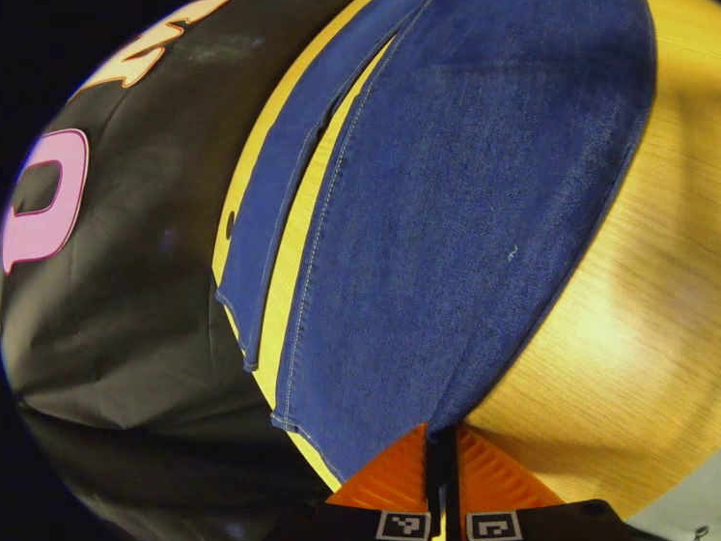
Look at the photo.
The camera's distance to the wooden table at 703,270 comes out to 5.3 centimeters.
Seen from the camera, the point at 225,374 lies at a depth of 73.1 centimeters.
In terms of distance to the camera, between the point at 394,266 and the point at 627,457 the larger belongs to the point at 394,266.
